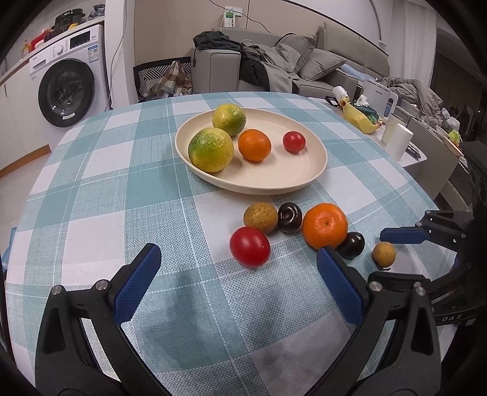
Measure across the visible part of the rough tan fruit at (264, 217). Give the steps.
True size ≈ 2.8 cm
Edge pixels: (245, 209), (277, 223)
Size in pixels = sqrt((277 - 245)^2 + (223 - 209)^2) = 35 px
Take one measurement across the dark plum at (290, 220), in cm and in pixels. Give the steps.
True size ≈ 2.8 cm
Edge pixels: (290, 202), (290, 234)
Size in pixels = 234 - 202 = 32 px
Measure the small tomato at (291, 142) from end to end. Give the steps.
True size ≈ 3.3 cm
Edge pixels: (282, 142), (306, 142)
Size in pixels = 306 - 282 = 24 px
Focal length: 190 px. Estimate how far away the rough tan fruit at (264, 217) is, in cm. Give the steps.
Distance from the camera = focal length * true size / size in pixels = 190 * 2.8 / 35 = 15.2 cm
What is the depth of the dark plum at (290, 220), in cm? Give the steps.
Distance from the camera = focal length * true size / size in pixels = 190 * 2.8 / 32 = 16.6 cm
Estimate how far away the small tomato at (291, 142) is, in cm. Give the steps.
Distance from the camera = focal length * true size / size in pixels = 190 * 3.3 / 24 = 26.1 cm
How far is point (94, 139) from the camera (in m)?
0.26
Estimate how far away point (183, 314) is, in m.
0.11
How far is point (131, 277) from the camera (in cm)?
7.1
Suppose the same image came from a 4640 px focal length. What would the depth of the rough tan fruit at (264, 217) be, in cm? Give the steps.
Distance from the camera = focal length * true size / size in pixels = 4640 * 2.8 / 35 = 371.2 cm
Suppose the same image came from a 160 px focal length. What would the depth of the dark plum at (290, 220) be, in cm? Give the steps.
Distance from the camera = focal length * true size / size in pixels = 160 * 2.8 / 32 = 14.0 cm
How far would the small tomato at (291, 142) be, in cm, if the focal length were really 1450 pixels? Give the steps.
Distance from the camera = focal length * true size / size in pixels = 1450 * 3.3 / 24 = 199.4 cm
